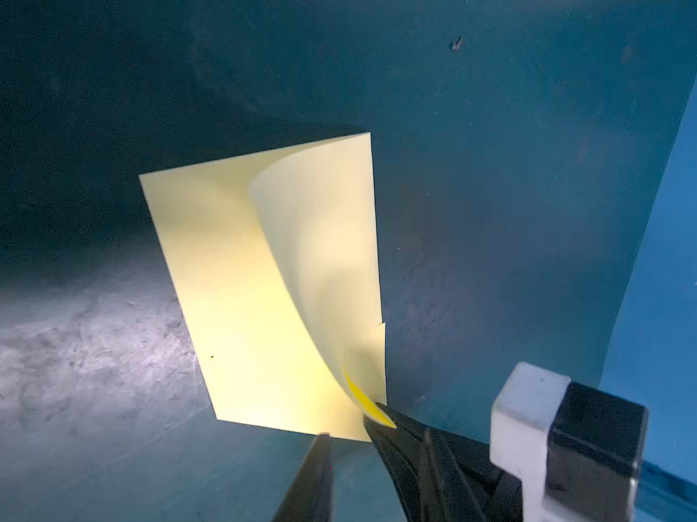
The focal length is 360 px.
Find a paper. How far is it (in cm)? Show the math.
Location: (293, 318)
Edges: (186, 320), (378, 284)
Size in pixels = sqrt((378 - 186)^2 + (320 - 284)^2) = 195 px
Physical size: about 9.7 cm
Distance from the camera = focal length * physical size / size in pixels = 360 * 9.7 / 195 = 17.9 cm
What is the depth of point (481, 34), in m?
0.215
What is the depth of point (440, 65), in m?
0.199
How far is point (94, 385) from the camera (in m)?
0.127
